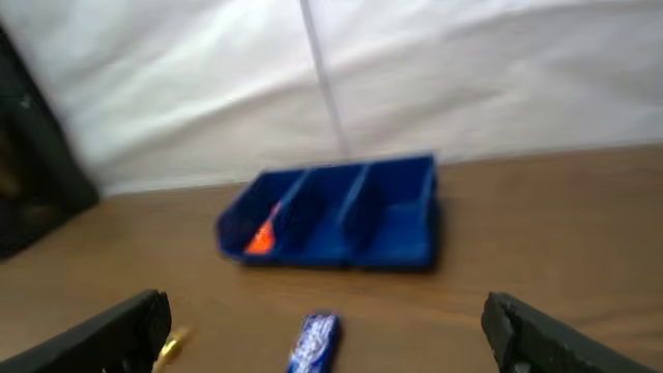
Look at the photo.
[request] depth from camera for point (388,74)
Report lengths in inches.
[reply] 21.4 in
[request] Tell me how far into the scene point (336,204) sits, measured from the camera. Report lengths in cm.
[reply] 56.0 cm
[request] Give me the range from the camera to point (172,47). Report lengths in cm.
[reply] 66.8 cm
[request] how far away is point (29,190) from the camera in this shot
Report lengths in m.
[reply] 0.920 m
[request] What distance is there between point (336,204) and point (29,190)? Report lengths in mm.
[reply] 906 mm
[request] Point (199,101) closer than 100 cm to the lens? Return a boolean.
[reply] true
